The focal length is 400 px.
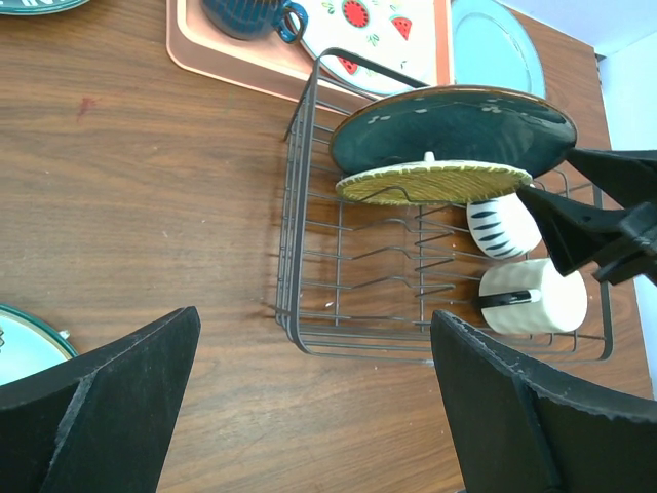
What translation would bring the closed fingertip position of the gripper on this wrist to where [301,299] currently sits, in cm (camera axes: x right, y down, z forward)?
(-2.6, 2.5, 25.3)

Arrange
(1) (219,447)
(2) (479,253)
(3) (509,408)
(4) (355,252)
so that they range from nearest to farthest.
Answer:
(3) (509,408)
(1) (219,447)
(4) (355,252)
(2) (479,253)

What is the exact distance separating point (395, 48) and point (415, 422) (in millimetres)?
436

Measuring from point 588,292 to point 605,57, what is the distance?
0.53 metres

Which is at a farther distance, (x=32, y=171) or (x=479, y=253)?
(x=479, y=253)

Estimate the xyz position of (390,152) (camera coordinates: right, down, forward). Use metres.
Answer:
(0.051, -0.089, 0.365)

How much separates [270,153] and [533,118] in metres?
0.24

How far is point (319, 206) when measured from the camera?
426 mm

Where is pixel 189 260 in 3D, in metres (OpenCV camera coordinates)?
(-0.129, 0.009, 0.354)

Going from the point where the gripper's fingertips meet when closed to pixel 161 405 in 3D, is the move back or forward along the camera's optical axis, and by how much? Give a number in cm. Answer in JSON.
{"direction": "back", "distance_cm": 3.2}

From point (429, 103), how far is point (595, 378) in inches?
22.53

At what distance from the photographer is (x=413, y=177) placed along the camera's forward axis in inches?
13.13

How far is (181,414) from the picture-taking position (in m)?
0.33

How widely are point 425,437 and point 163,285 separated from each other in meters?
0.33

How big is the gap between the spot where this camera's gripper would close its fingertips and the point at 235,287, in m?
0.24

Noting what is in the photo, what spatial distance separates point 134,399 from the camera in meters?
0.10

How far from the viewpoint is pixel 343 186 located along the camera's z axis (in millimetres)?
359

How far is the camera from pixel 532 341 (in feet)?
1.84

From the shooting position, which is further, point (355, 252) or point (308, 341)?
point (355, 252)

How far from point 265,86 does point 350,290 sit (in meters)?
0.23

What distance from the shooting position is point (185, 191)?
14.20 inches

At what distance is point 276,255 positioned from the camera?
39.5 cm

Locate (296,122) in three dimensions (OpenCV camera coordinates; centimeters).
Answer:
(-3.8, -12.4, 39.0)

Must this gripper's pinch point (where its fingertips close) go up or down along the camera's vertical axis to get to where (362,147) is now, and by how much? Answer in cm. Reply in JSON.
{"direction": "up", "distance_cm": 11.6}

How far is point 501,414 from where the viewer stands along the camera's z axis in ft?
0.28

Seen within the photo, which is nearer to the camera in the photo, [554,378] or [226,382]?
[554,378]

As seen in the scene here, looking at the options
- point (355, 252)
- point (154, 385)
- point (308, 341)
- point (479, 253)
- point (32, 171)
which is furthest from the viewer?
point (479, 253)
